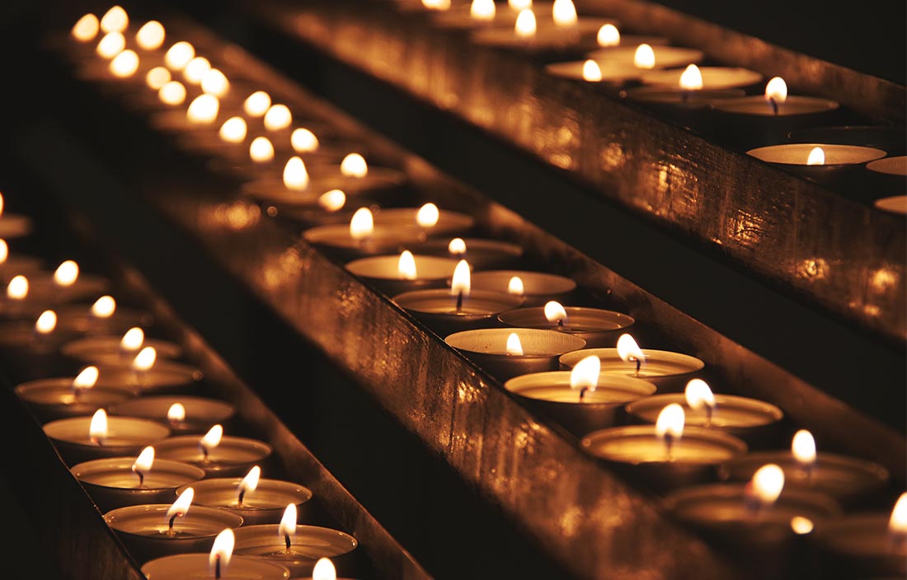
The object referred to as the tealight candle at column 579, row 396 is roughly 39 mm long.
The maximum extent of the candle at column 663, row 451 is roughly 39 mm.
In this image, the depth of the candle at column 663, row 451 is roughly 548 mm.
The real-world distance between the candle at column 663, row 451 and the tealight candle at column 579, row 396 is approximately 49 mm.
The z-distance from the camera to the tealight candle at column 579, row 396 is 592 mm.
